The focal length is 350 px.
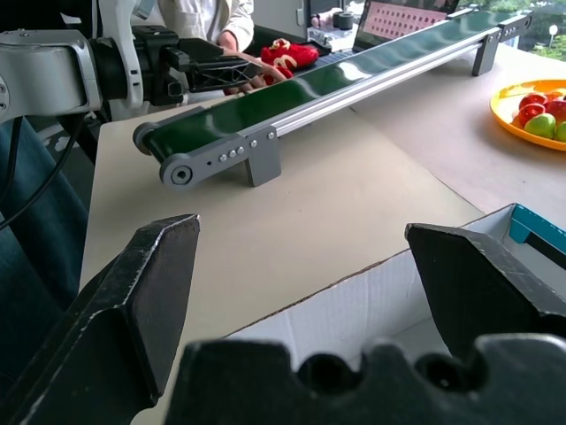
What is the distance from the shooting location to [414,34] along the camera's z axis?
1.891ft

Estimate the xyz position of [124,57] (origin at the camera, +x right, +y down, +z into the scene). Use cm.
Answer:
(-12.8, -12.6, 28.5)

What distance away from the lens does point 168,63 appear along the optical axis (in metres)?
0.310

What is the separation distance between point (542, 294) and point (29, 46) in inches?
12.50

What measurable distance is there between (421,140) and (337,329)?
1.091ft

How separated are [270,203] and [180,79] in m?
0.156

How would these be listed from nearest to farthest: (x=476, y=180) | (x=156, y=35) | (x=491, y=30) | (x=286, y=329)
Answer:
(x=286, y=329), (x=156, y=35), (x=476, y=180), (x=491, y=30)

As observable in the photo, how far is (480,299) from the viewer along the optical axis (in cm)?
7.0

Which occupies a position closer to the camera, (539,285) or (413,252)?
(539,285)

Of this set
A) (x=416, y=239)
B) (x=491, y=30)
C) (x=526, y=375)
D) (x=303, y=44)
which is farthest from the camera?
(x=303, y=44)

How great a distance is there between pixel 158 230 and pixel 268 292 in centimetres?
23.7

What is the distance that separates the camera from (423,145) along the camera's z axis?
0.454m

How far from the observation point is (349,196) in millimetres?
393

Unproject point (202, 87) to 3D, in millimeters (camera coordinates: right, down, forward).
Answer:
(-75, -119, 336)

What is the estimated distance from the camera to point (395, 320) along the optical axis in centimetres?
25.4

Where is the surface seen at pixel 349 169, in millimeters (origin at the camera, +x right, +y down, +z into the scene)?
(85, -51, 429)

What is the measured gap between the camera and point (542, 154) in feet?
1.372

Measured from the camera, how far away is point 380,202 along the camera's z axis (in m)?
0.381

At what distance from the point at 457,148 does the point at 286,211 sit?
24.2 centimetres

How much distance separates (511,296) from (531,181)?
1.321 ft

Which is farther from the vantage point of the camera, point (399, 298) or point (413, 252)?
point (399, 298)

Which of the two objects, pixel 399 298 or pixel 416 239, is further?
pixel 399 298

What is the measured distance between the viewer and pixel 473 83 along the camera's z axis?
1.882ft
